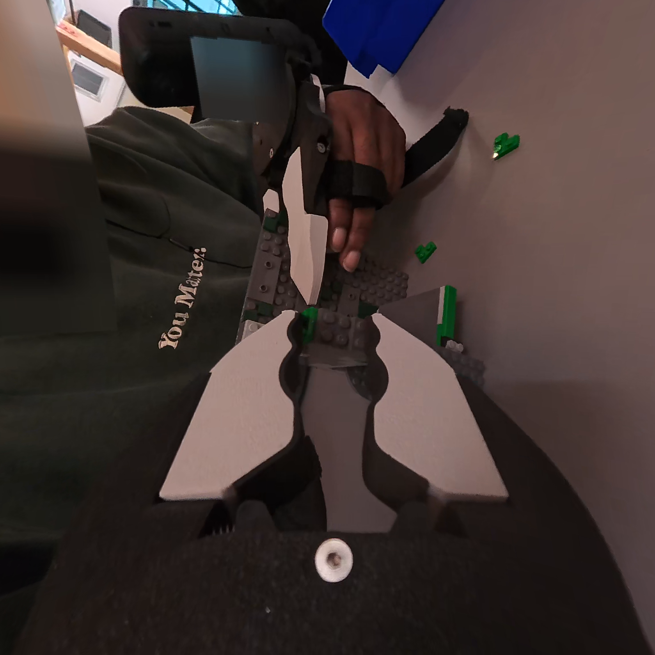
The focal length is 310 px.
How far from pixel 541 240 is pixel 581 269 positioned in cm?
3.0

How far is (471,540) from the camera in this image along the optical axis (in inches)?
2.09

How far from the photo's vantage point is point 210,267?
374 millimetres

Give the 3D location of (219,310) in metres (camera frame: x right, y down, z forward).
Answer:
(-0.120, -0.017, 0.356)

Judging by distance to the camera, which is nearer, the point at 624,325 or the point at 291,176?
the point at 624,325

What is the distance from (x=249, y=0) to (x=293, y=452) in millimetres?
1466

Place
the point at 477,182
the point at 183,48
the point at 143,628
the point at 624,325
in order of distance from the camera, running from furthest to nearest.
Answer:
1. the point at 477,182
2. the point at 183,48
3. the point at 624,325
4. the point at 143,628

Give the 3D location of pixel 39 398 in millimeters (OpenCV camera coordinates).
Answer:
(-243, 61, 269)

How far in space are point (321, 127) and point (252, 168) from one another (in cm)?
30.6

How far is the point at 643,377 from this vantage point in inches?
4.91

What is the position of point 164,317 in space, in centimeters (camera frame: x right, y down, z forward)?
(-16.7, -0.9, 32.8)

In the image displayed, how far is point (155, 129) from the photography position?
0.40 meters

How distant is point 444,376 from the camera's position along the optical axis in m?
0.09

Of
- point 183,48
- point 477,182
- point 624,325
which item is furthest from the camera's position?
point 477,182

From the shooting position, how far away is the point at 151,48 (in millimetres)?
168

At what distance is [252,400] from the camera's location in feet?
0.28

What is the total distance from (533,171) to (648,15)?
3.15 inches

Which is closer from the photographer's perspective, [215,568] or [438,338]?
[215,568]

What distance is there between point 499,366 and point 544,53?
0.21 m

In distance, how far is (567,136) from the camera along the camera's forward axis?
0.18 metres

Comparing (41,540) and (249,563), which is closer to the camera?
(249,563)

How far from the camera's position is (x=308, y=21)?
1.07 m
